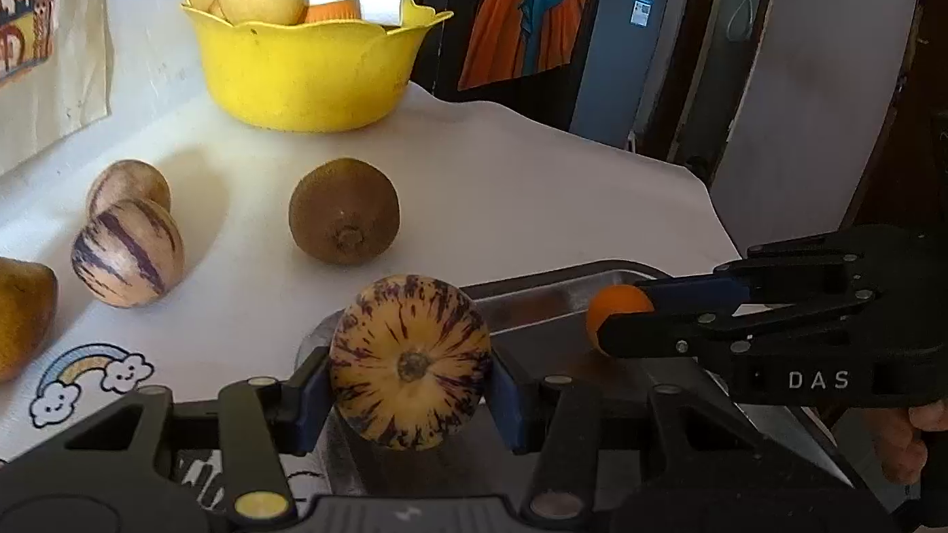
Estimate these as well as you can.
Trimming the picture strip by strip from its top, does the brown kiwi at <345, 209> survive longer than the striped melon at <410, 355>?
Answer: No
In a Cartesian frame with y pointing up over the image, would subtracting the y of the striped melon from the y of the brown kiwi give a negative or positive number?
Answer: Positive
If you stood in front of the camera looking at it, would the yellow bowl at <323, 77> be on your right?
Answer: Yes
